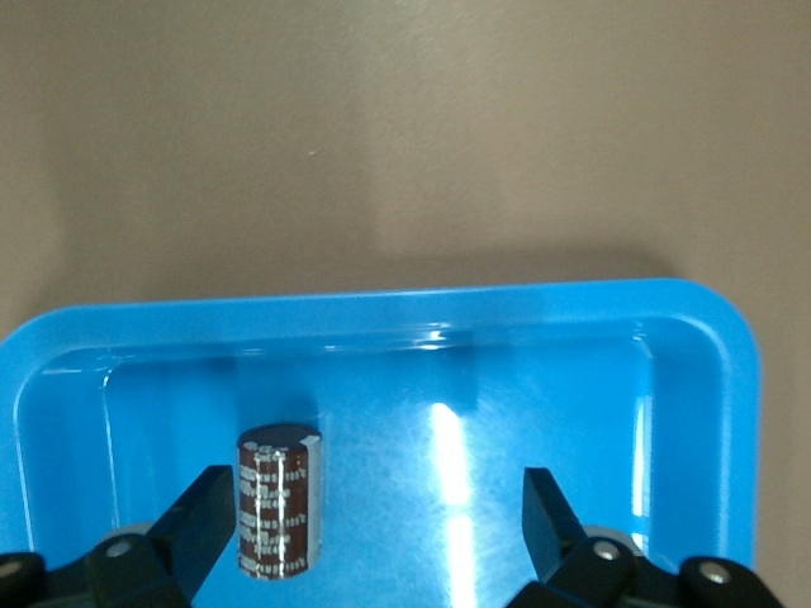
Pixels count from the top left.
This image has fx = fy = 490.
<question>The dark brown cylindrical capacitor located at (280,455), left of the hand or right of it?</question>
<answer>Left.</answer>
